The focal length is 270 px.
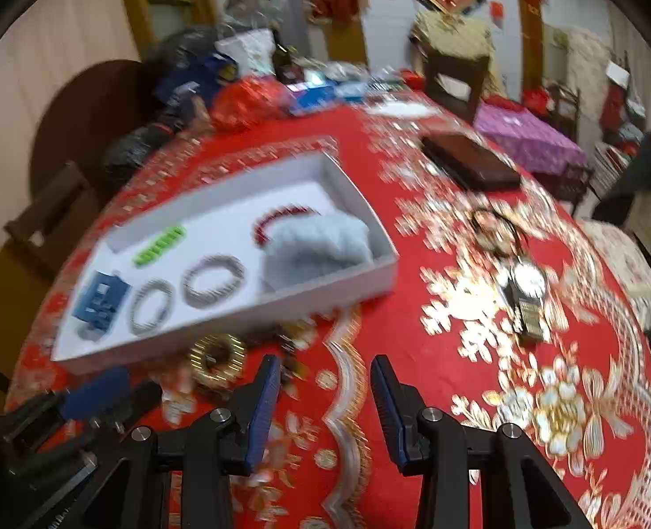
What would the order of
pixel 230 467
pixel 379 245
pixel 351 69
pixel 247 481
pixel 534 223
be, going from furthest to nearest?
pixel 351 69
pixel 534 223
pixel 379 245
pixel 247 481
pixel 230 467

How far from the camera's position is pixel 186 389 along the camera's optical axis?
0.164 m

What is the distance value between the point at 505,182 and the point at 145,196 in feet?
1.999

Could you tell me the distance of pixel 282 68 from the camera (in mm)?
763

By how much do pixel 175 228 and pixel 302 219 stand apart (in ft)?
0.664

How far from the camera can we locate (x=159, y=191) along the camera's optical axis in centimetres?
45.1

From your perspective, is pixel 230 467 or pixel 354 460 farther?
pixel 354 460

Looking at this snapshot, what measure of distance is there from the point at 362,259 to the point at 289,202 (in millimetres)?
158

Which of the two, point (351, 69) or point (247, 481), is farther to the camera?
point (351, 69)

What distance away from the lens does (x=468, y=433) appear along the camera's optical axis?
6.7 cm

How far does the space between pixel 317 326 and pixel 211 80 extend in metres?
0.899

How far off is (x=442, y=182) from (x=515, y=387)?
0.812 ft

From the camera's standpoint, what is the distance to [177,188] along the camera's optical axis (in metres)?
0.433

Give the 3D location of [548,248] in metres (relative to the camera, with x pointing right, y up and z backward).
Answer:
(0.222, 0.023, -0.206)

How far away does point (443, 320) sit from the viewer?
0.576ft

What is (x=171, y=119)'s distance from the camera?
0.947 m

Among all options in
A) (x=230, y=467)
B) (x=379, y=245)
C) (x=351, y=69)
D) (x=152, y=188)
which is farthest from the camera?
(x=351, y=69)

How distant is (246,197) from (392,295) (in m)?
0.228

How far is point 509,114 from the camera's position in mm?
1685

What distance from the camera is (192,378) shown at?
0.170 m

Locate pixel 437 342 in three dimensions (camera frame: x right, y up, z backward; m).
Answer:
(0.074, -0.050, -0.164)

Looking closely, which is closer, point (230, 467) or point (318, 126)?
point (230, 467)

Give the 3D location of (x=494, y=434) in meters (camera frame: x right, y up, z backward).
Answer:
(0.056, -0.054, -0.064)
